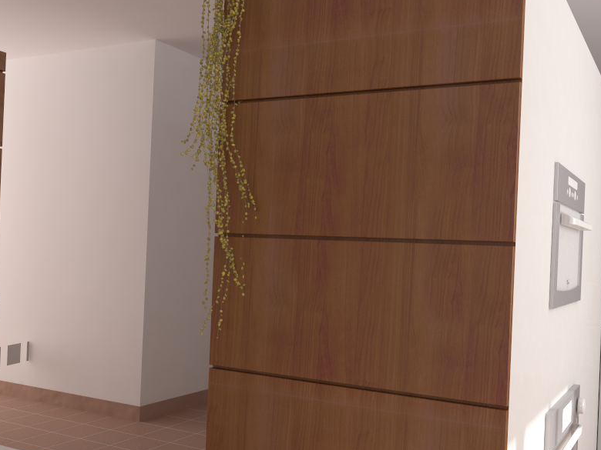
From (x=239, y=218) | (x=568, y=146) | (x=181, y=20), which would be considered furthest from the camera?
(x=181, y=20)

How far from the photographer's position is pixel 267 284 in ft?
6.50

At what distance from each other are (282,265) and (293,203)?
0.59ft

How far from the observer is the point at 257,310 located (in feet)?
6.54

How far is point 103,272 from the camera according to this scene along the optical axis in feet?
15.4

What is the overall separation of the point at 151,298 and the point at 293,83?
289 centimetres

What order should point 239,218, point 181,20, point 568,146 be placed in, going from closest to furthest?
1. point 239,218
2. point 568,146
3. point 181,20

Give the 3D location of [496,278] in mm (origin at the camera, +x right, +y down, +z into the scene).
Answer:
(480, 130, 1649)

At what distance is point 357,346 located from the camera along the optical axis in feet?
5.99

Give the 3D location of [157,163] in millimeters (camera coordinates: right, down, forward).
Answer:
(-941, -405, 4582)

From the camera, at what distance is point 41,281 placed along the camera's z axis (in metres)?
4.99

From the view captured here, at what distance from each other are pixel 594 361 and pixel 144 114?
10.2 feet

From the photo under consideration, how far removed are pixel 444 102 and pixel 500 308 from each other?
538 millimetres

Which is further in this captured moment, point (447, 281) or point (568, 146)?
point (568, 146)

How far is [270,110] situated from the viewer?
2.01m

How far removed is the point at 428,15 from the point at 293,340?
95 centimetres

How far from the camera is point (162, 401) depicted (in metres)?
4.64

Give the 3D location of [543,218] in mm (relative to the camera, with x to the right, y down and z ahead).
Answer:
(704, -18, 1951)

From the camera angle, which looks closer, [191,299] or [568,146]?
[568,146]

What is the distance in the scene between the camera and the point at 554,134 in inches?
81.2

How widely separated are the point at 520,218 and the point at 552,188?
1.43 feet

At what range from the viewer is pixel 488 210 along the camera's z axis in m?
1.67

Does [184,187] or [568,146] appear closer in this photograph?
[568,146]
